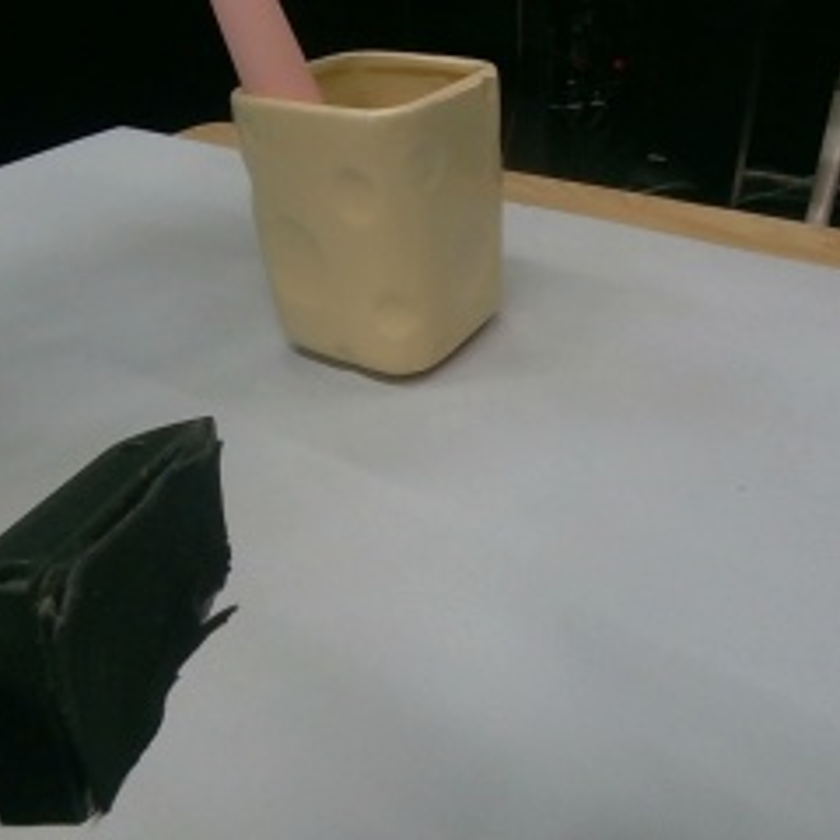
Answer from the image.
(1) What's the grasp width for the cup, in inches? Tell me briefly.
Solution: The cup is approximately 3.9 inches in width.
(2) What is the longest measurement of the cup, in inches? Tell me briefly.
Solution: Judging from the image, the cup is about 5.4 inches long.
